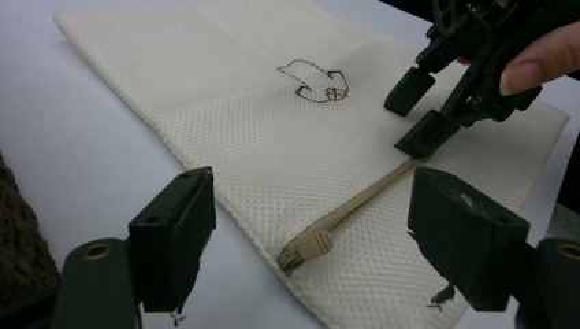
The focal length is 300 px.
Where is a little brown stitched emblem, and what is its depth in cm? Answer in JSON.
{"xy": [315, 82], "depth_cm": 28.2}
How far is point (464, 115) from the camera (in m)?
0.188
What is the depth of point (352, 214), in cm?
18.2
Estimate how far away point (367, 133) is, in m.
0.241
